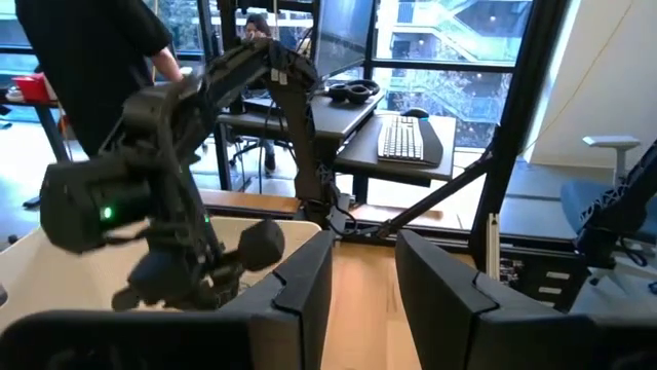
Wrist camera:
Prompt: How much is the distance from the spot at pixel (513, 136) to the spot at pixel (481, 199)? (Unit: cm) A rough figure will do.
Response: About 14 cm apart.

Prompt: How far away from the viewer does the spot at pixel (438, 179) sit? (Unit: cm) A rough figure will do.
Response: Roughly 95 cm.

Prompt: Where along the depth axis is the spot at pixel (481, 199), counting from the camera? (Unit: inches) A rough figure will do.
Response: Maybe 27 in.

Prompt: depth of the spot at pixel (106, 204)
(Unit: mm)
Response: Depth: 274 mm.

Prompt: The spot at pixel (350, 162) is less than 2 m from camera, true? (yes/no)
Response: yes

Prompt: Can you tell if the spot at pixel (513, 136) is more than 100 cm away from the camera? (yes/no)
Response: no

